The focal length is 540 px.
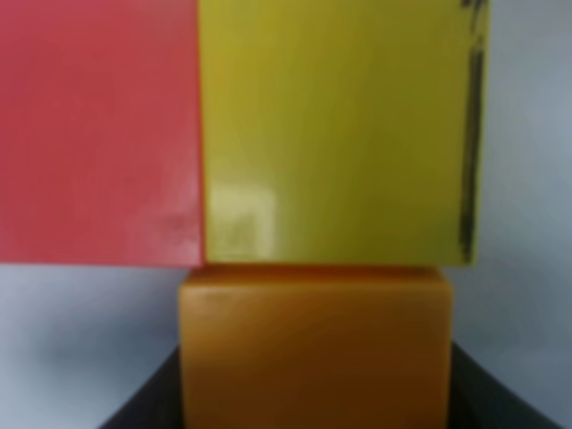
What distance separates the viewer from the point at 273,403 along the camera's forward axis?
85 millimetres

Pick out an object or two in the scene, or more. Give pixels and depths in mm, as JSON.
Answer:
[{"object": "orange cube", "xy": [313, 349], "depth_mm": 84}, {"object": "yellow cube", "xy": [335, 135], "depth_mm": 74}, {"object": "red cube", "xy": [98, 135], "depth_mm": 75}]

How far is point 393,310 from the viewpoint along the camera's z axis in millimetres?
82

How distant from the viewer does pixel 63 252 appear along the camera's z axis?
78mm

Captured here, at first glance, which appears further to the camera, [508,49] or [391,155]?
[508,49]

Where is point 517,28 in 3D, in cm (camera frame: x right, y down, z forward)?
(4.4, -3.6, 10.6)

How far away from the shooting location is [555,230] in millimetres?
111

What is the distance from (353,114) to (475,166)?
1.8 centimetres

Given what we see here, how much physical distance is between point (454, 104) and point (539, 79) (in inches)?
1.72

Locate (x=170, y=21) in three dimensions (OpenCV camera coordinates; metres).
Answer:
(-0.016, -0.026, 0.073)

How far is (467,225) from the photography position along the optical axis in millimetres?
76

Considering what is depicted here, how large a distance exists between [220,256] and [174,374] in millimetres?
30

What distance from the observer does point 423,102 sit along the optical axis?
7.4 centimetres

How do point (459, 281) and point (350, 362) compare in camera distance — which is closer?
point (350, 362)

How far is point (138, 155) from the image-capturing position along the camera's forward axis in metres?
0.07

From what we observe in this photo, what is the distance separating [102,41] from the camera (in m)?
0.07

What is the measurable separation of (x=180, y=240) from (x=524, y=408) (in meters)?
0.06
